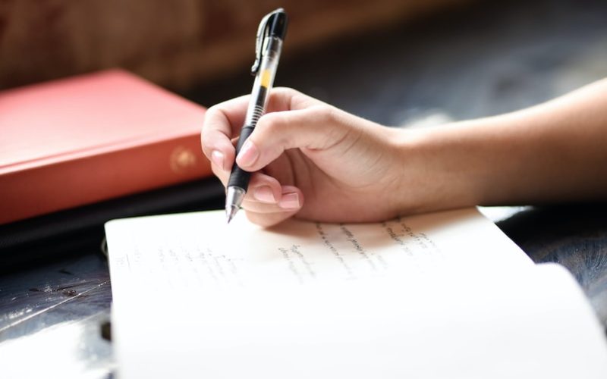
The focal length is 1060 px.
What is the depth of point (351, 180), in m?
0.641
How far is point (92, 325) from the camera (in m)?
0.553
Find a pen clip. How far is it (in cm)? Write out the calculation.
Pixel: (261, 39)
Edge pixels: (251, 74), (276, 9)
Size in the image = √((276 − 251)² + (74 − 9)²) = 70 px
Actual size ≈ 4.3 cm
Depth = focal length × actual size ÷ size in the image = 1060 × 4.3 ÷ 70 = 65.1 cm
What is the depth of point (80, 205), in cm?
65.3
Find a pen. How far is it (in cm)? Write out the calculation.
Pixel: (257, 98)
Edge pixels: (228, 221), (280, 7)
Size in the image = √((280 − 228)² + (221 − 7)²) = 220 px
Actual size ≈ 13.4 cm
Depth = focal length × actual size ÷ size in the image = 1060 × 13.4 ÷ 220 = 64.6 cm
